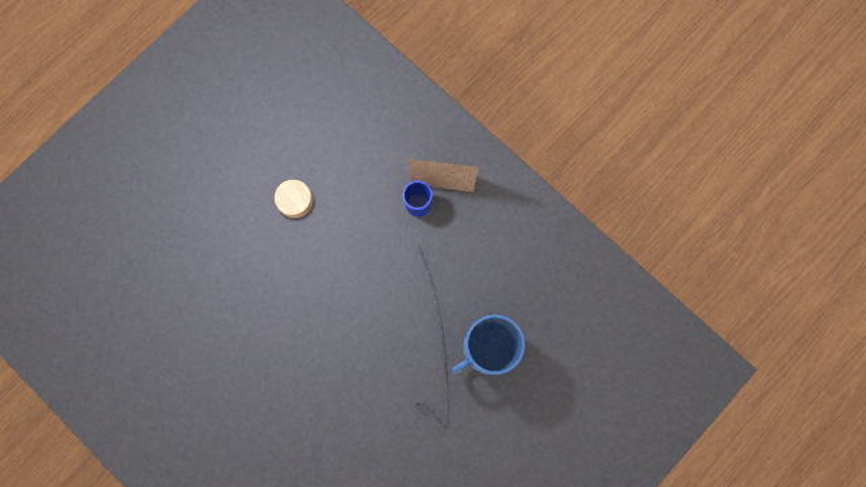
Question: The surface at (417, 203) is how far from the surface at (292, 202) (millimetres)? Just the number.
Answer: 198

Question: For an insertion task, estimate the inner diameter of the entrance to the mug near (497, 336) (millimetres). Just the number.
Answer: 77

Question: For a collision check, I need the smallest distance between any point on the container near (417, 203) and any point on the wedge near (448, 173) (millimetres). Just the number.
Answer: 9

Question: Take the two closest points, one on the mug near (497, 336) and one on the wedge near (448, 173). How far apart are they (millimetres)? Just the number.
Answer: 208

